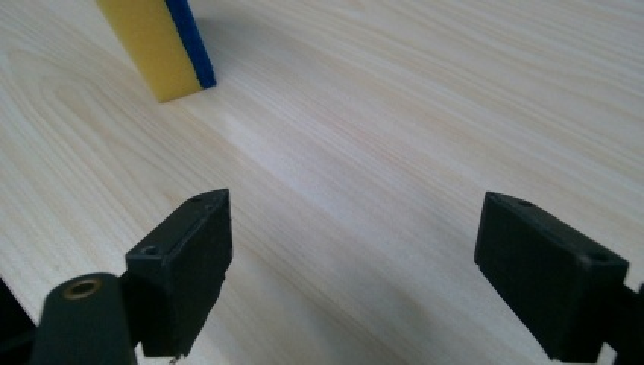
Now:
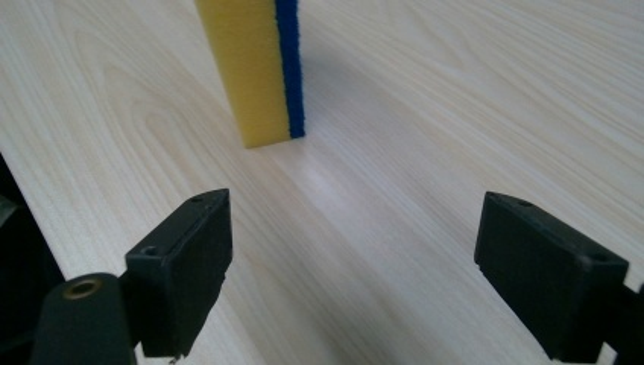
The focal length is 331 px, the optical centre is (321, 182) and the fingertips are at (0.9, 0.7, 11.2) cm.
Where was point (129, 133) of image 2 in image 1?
[40, 106]
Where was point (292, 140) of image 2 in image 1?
[204, 90]
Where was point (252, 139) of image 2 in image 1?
[164, 93]
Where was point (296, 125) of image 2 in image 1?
[205, 75]
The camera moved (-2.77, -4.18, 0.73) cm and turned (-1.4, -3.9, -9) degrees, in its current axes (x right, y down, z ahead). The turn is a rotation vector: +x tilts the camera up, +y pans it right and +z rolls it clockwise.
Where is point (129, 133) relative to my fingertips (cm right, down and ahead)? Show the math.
In image 1: (40, 106)
Lens distortion: small
With the camera's turn undone = (40, 106) rotated by (1.4, 3.9, 9) degrees = (90, 62)
Parallax in y = 62 - 133 = -71 px
Pixels from centre = 62 - 182 = -120 px
Depth = (focal length * move down - pixels from centre * move ahead) / parallax = (331 * (-4.18) - (-120) * 0.73) / (-71) = (-1383.58 - (-87.6)) / (-71) = -1295.98 / (-71) = 18.3 cm
Right of the camera = (x - centre x) * depth / focal length = (129 - 321) * 18.3 / 331 = -10.6 cm
Down from the camera = (y - centre y) * depth / focal length = (133 - 182) * 18.3 / 331 = -2.7 cm
From the fingertips = (right, down, depth) - fingertips = (-10.6, -2.7, 18.3) - (0.9, 0.7, 11.2) = (-11.5, -3.4, 7.1) cm
Is that point where the fingertips would close? no
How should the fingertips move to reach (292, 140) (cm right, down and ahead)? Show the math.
In image 1: (204, 90)
Lens distortion: small
With the camera's turn undone = (204, 90) rotated by (1.4, 3.9, 9) degrees = (244, 68)
Parallax in y = 68 - 140 = -72 px
Pixels from centre = 68 - 182 = -114 px
Depth = (focal length * move down - pixels from centre * move ahead) / parallax = (331 * (-4.18) - (-114) * 0.73) / (-72) = (-1383.58 - (-83.22)) / (-72) = -1300.36 / (-72) = 18.1 cm
Right of the camera = (x - centre x) * depth / focal length = (292 - 321) * 18.1 / 331 = -1.6 cm
Down from the camera = (y - centre y) * depth / focal length = (140 - 182) * 18.1 / 331 = -2.3 cm
From the fingertips = (right, down, depth) - fingertips = (-1.6, -2.3, 18.1) - (0.9, 0.7, 11.2) = (-2.5, -3.0, 6.9) cm
Is that point where the fingertips would close? no
